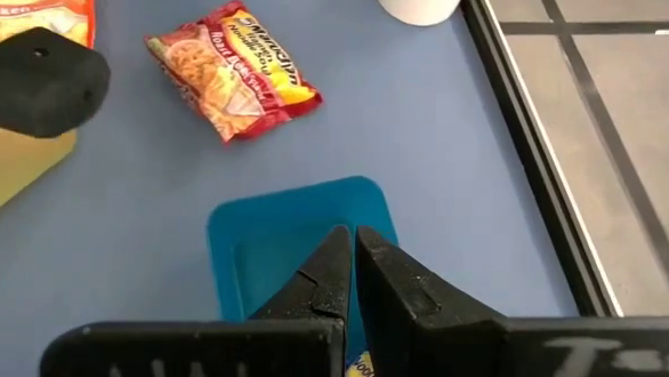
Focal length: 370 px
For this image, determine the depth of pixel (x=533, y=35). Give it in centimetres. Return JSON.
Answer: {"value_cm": 161.3}
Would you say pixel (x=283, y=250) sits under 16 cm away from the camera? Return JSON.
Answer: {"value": false}
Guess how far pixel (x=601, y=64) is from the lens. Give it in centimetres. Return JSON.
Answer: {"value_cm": 161.3}
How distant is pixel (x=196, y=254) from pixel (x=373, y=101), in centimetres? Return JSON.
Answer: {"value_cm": 21.9}
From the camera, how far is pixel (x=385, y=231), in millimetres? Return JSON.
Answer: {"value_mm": 273}
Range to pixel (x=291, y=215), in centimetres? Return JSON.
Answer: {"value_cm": 29.9}
